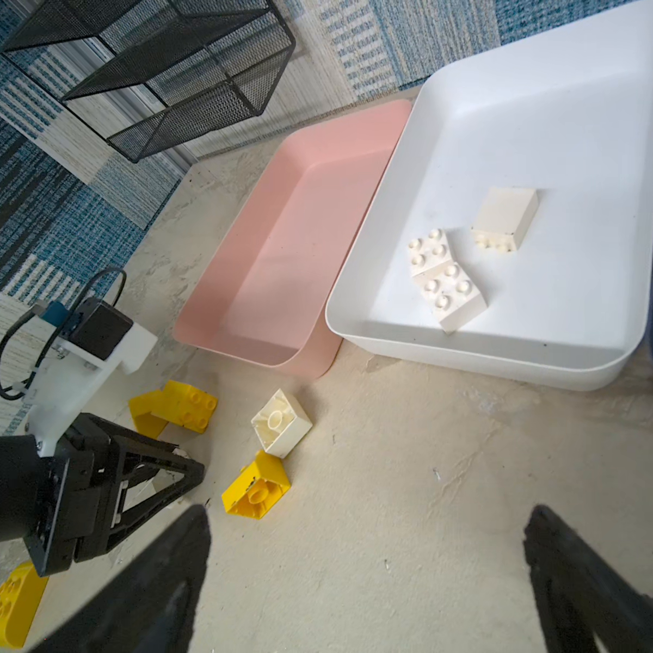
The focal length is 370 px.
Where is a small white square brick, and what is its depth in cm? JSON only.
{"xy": [510, 205], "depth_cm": 25.5}
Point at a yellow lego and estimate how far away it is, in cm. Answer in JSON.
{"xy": [260, 486], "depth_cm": 24.3}
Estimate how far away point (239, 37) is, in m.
0.499
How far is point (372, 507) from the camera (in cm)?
22.1
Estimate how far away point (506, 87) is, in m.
0.332
